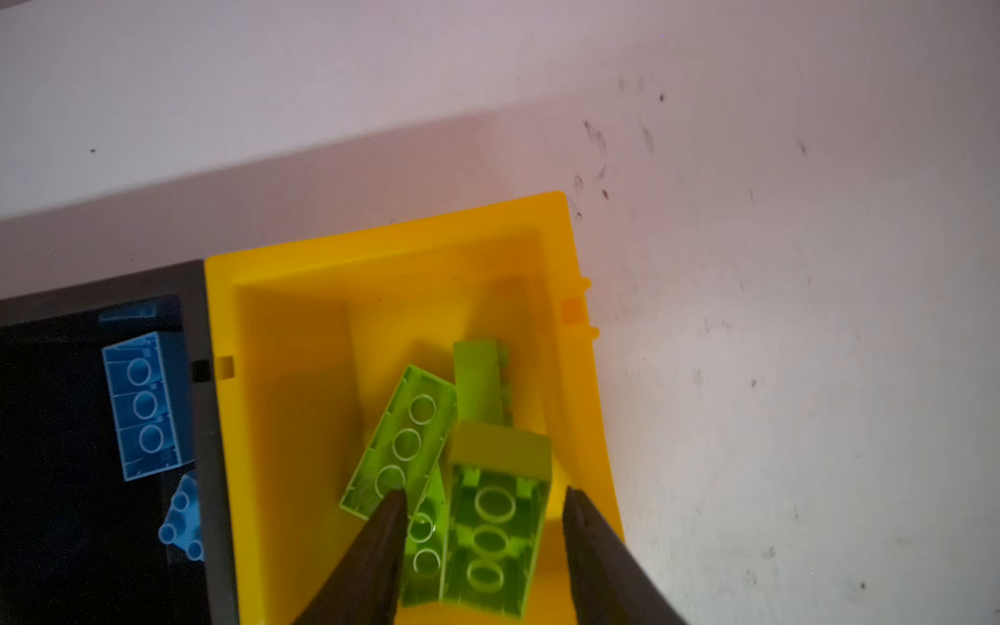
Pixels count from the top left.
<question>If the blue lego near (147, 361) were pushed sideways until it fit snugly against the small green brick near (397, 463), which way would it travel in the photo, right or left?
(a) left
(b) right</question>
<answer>(b) right</answer>
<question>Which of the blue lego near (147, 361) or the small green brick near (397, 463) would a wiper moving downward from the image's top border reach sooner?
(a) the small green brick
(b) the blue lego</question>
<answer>(b) the blue lego</answer>
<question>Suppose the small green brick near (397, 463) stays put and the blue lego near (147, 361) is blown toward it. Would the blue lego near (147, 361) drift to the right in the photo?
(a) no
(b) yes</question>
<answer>(b) yes</answer>
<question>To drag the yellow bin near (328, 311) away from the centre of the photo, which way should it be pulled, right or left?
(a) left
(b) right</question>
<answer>(a) left</answer>
